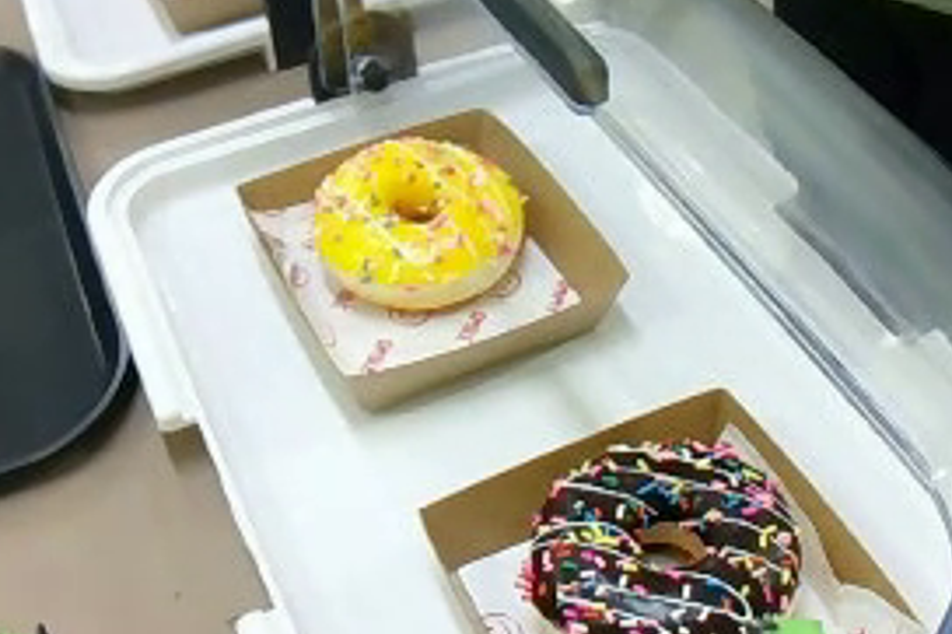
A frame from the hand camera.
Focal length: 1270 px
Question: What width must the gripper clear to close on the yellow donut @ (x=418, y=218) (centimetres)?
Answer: 9.0 cm

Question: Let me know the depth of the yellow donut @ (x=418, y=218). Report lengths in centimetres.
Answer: 56.9 cm

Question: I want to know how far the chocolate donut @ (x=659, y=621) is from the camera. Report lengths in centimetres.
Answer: 39.9 cm

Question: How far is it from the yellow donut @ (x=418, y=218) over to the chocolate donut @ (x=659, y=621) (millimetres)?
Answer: 233 mm

